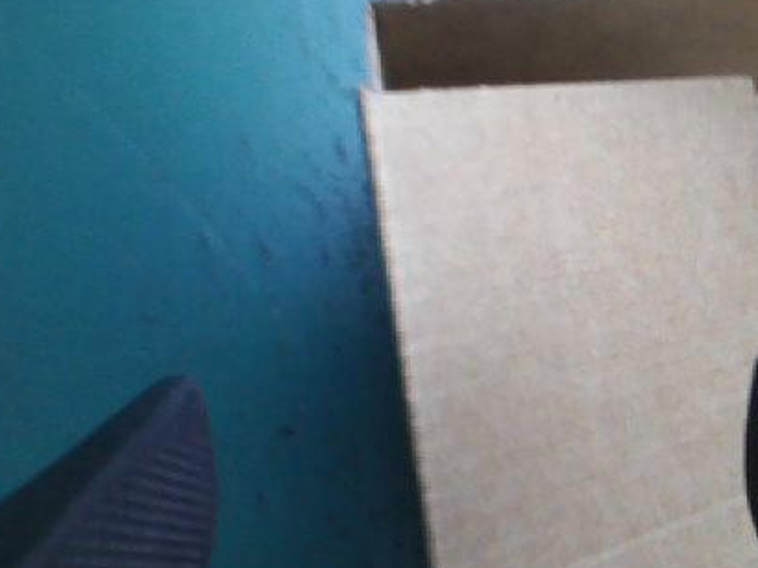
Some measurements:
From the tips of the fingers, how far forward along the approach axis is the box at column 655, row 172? Approx. 82 mm.
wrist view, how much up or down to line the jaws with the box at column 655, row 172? Looks like 7 mm up.
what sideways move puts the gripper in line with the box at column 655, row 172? 39 mm right to line up with the box at column 655, row 172.
